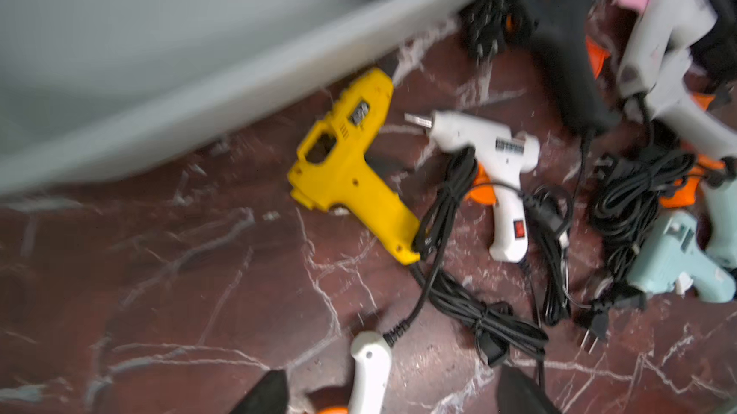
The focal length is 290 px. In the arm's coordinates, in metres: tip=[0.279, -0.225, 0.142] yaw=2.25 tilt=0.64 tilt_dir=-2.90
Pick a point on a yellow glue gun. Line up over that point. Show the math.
Yellow glue gun: pixel (330, 177)
Spot straight below the gripper: (340, 306)
Offset right in the picture ≈ -0.011 m
Offset up in the picture ≈ 0.087 m
Picture right, in the arm's axes = (cos(yaw), sin(yaw)) = (cos(2.25), sin(2.25)) = (-0.628, 0.778)
Picture up, in the arm's axes = (-sin(yaw), cos(yaw)) = (-0.778, -0.628)
Move = offset right * picture right + offset up * picture up = -0.011 * (-0.628, 0.778) + 0.087 * (-0.778, -0.628) = (-0.061, -0.063) m
Target = tip + move = (0.279, -0.225) + (-0.061, -0.063) = (0.218, -0.288) m
Length of the move = sqrt((-0.061)^2 + (-0.063)^2) = 0.088 m
Lined up before the move (within 0.02 m)? 0.088 >= 0.02, so no
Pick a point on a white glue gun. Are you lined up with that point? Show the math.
White glue gun: pixel (507, 157)
Spot straight below the gripper: (340, 306)
Offset right in the picture ≈ 0.137 m
Offset up in the picture ≈ 0.113 m
Picture right, in the arm's axes = (cos(yaw), sin(yaw)) = (cos(2.25), sin(2.25)) = (-0.628, 0.778)
Picture up, in the arm's axes = (-sin(yaw), cos(yaw)) = (-0.778, -0.628)
Move = offset right * picture right + offset up * picture up = 0.137 * (-0.628, 0.778) + 0.113 * (-0.778, -0.628) = (-0.174, 0.036) m
Target = tip + move = (0.279, -0.225) + (-0.174, 0.036) = (0.105, -0.189) m
Length of the move = sqrt((-0.174)^2 + 0.036^2) = 0.178 m
Lined up (within 0.02 m)? 0.178 >= 0.02, so no
